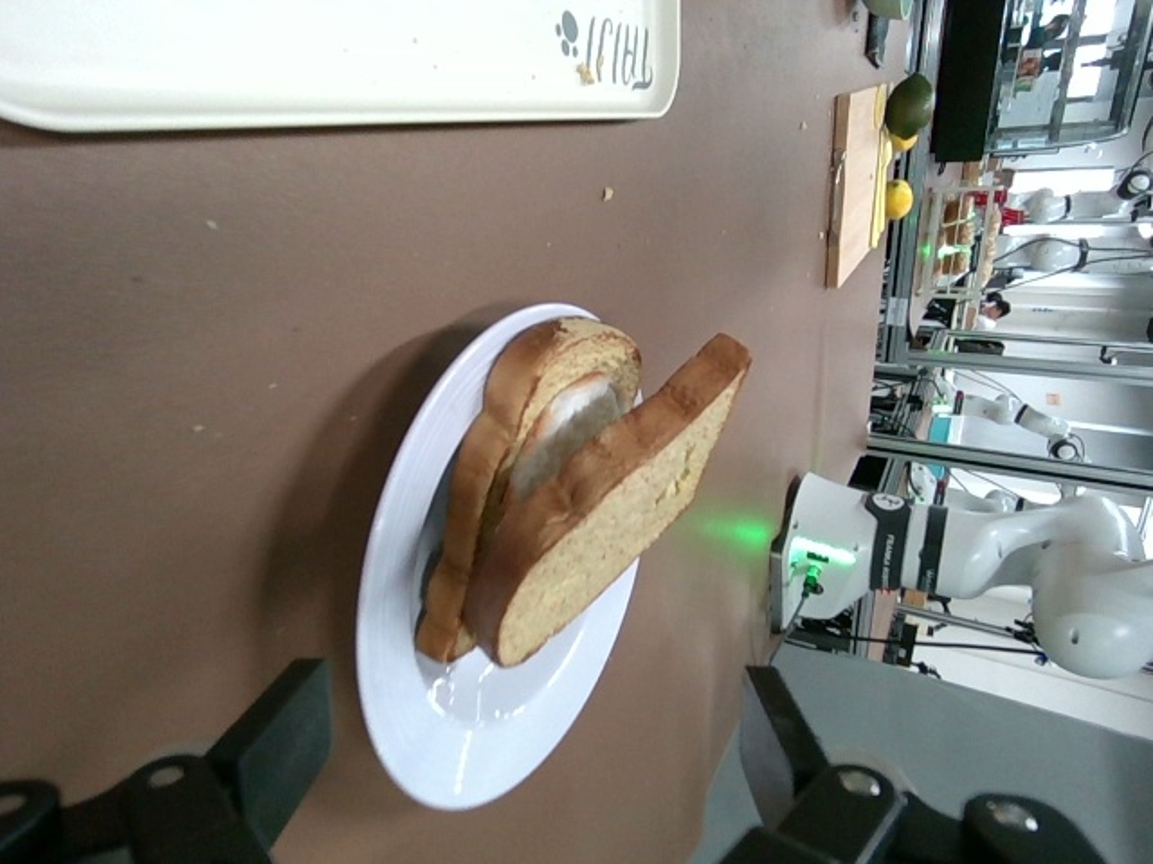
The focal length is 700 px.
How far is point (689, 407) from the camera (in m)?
0.27
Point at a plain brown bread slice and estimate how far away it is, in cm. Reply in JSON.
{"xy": [570, 539], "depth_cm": 24.4}
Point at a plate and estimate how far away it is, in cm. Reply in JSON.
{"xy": [458, 729], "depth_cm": 28.8}
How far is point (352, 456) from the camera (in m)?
0.25
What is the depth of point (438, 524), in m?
0.28
